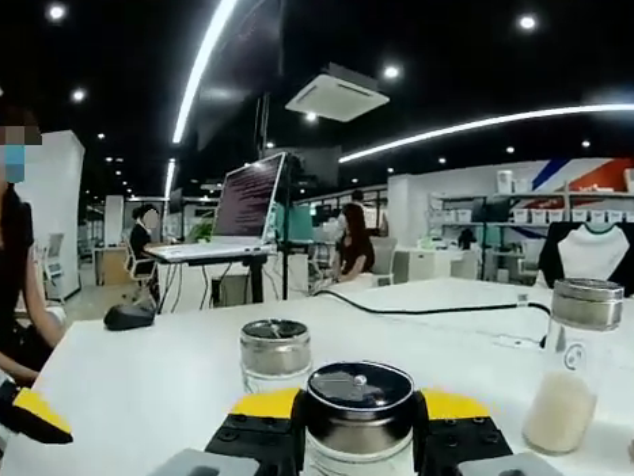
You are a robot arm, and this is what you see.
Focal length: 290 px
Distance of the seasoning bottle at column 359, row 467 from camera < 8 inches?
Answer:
yes
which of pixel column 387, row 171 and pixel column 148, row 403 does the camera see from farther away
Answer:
pixel column 387, row 171
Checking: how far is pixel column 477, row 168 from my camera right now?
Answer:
187.8 inches
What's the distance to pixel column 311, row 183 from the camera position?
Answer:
78.8 inches
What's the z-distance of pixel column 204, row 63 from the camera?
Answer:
85.5 inches
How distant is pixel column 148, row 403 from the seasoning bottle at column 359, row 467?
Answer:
8.4 inches
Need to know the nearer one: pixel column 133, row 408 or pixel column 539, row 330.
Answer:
pixel column 133, row 408
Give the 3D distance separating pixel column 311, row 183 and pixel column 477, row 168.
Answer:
166.9 inches
